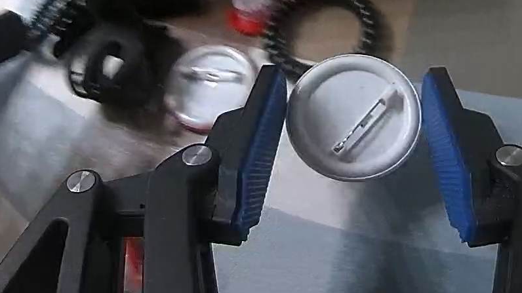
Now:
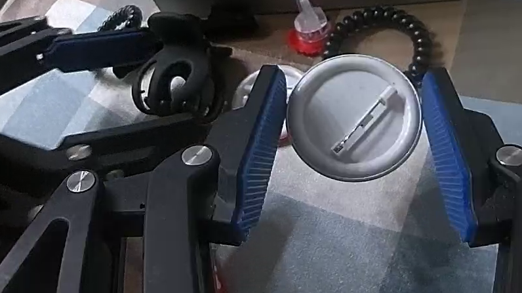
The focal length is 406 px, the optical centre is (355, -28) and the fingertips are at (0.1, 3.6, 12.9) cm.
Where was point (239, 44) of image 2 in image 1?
[175, 21]
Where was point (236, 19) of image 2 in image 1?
out of view
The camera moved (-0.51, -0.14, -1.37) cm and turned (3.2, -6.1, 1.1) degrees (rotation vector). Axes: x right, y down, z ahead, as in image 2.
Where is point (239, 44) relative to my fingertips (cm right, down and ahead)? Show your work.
Match in image 1: (175, 21)
Lens distortion: too large to triangulate
Depth ≈ 21.0 cm
Right of the camera ≈ -6.3 cm
Down from the camera ≈ 3.9 cm
Offset = (right, down, depth) - fingertips = (-6.3, 3.9, 21.0) - (0.1, 3.6, 12.9) = (-6.4, 0.3, 8.1) cm
Between the fingers? no
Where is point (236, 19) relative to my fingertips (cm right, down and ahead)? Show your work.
Match in image 1: out of view, so can't triangulate
Depth ≈ 21.2 cm
Right of the camera ≈ -6.4 cm
Down from the camera ≈ 2.6 cm
Offset = (right, down, depth) - fingertips = (-6.4, 2.6, 21.2) - (0.1, 3.6, 12.9) = (-6.5, -1.0, 8.3) cm
Between the fingers? no
